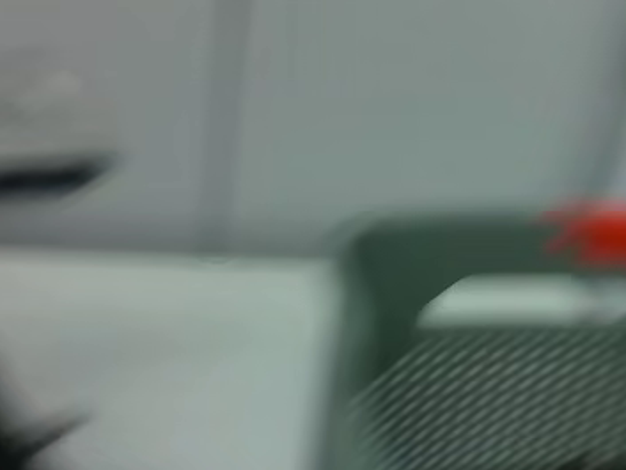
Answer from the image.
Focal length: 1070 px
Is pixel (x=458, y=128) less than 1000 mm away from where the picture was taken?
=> yes
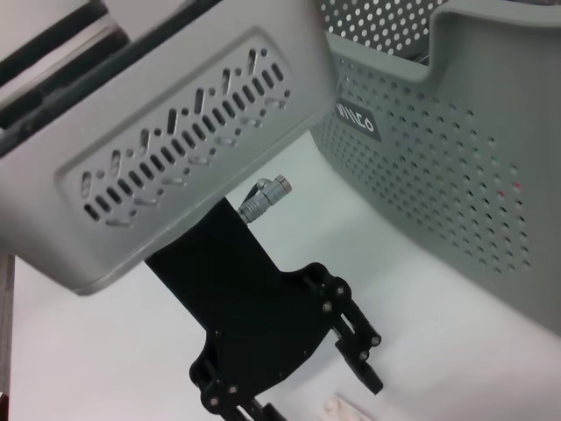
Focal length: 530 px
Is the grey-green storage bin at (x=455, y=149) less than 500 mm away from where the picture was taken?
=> yes
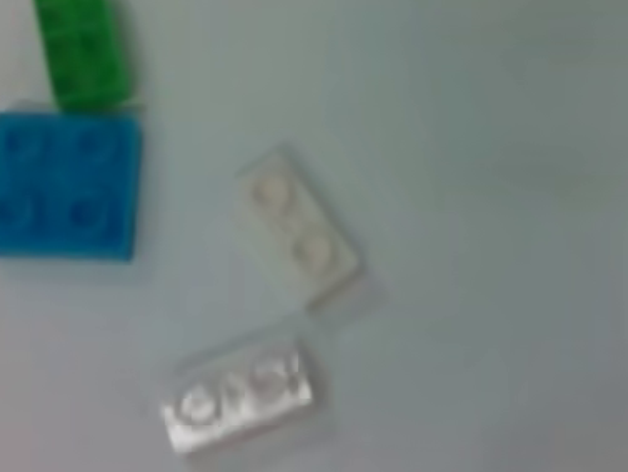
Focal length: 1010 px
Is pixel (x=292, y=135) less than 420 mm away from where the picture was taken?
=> yes
